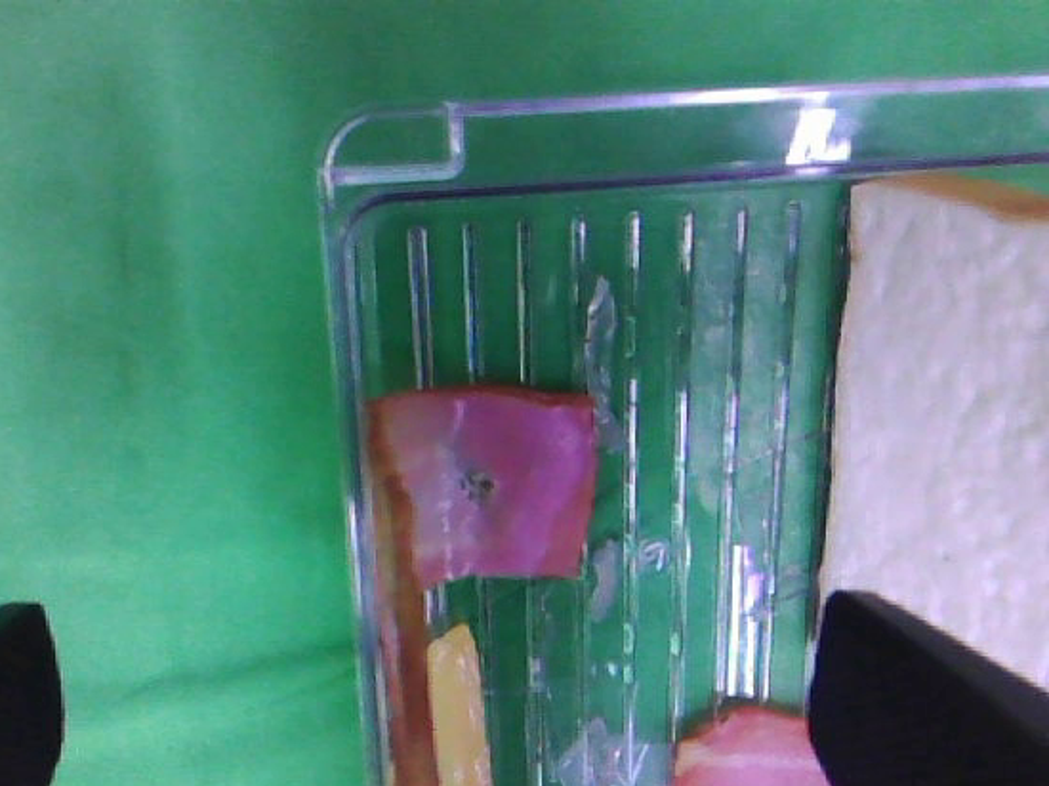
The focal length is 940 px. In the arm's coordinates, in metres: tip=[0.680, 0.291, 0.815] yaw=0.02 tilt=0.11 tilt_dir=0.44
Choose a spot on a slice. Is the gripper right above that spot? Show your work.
Slice: pixel (941, 424)
Where the gripper would land: (392, 460)
Offset right in the picture ≈ 0.097 m
Offset up in the picture ≈ 0.015 m
Picture right, in the arm's axes = (cos(yaw), sin(yaw)) = (cos(0.02), sin(0.02)) = (1.000, 0.020)
Picture up, in the arm's axes = (-sin(yaw), cos(yaw)) = (-0.020, 1.000)
Move = offset right × picture right + offset up × picture up = 0.097 × (1.000, 0.020) + 0.015 × (-0.020, 1.000) = (0.097, 0.017) m
New position = tip + move = (0.680, 0.291) + (0.097, 0.017) = (0.777, 0.308) m
Distance to move = √(0.097² + 0.017²) = 0.098 m
Lined up (within 0.02 m)? 0.098 ≥ 0.02, so no
